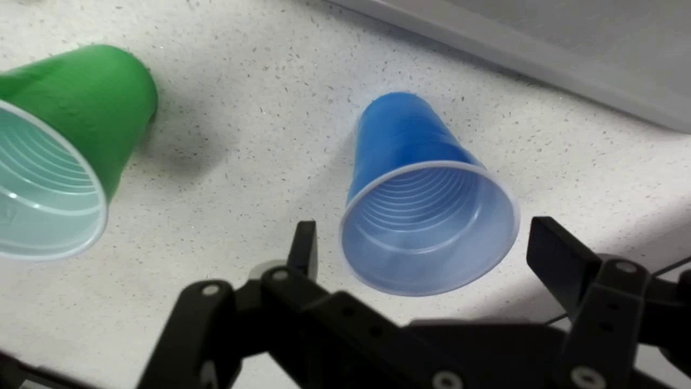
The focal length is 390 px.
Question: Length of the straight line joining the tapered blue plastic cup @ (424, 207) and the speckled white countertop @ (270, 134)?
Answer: 4.9 inches

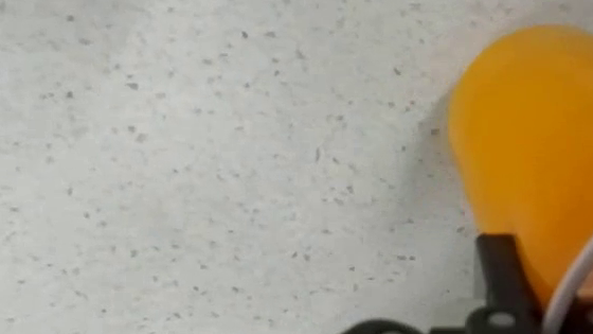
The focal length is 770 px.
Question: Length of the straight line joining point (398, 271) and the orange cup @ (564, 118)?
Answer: 5.9 inches

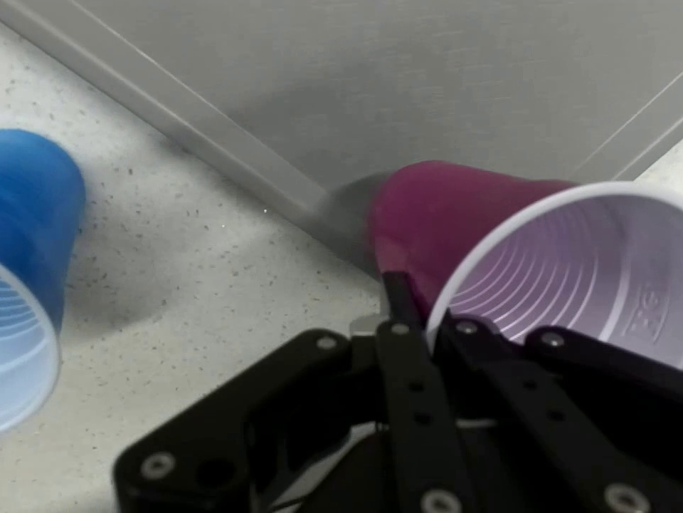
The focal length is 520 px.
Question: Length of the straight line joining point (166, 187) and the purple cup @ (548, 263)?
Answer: 7.2 inches

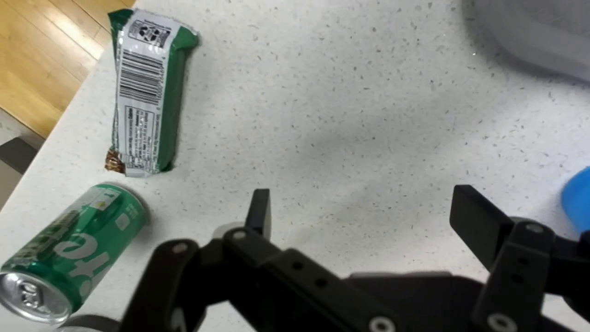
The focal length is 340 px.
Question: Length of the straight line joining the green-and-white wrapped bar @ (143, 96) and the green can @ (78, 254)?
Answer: 4.8 inches

